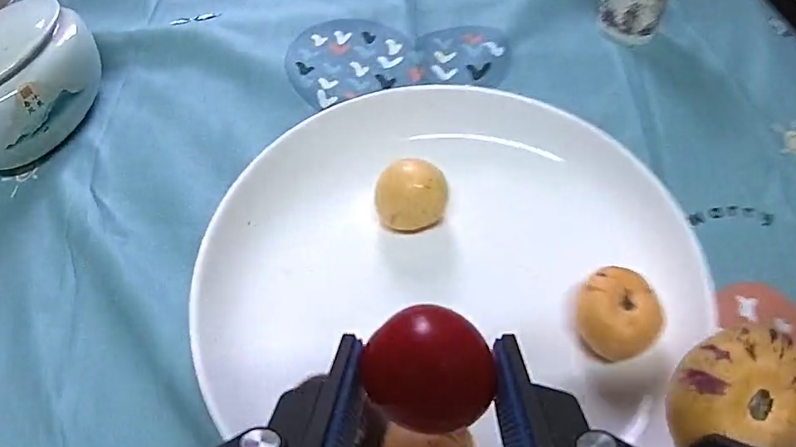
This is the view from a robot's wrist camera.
- If the pale round fruit at x=411, y=195 tows the lidded ceramic jar behind it, which way is the pair heading in the image, right or left?
- Right
- With a dark bar growing down from the image's top, would the lidded ceramic jar stay uncovered longer than the melon?
- No
- Which way would you flick the melon, left or right from the camera's view, to widen its gap to the lidded ceramic jar?
- Right
- If a zoomed-in crop is centered on the orange-tan fruit at x=618, y=313 and I want it on the pale round fruit at x=411, y=195 instead, which way do I slide the crop, right or left?
- Left
- Sweeping a ruler's edge top-to-bottom across the picture, which object does it meet first, the lidded ceramic jar or the melon?
- The lidded ceramic jar
- Were both items moved onto the same ray from the camera without changing their distances, which would be the occluder, the pale round fruit at x=411, y=195 or the melon?
- The melon
